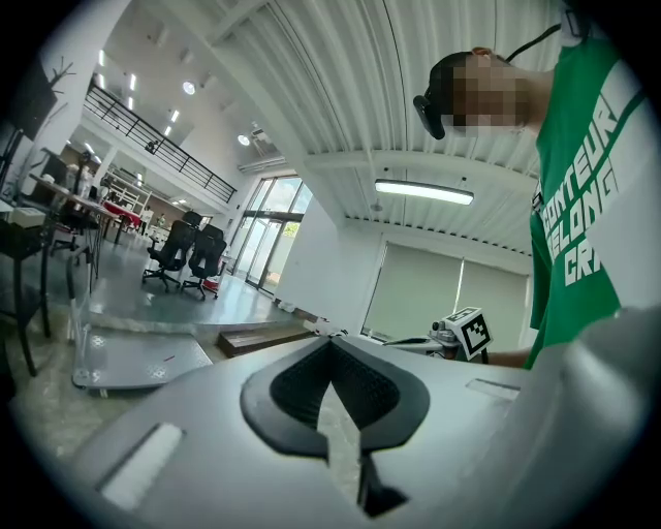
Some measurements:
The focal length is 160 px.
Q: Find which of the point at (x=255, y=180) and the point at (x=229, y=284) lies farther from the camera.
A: point at (x=255, y=180)
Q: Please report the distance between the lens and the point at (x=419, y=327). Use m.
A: 2.79
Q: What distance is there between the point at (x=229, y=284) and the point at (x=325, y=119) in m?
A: 4.24
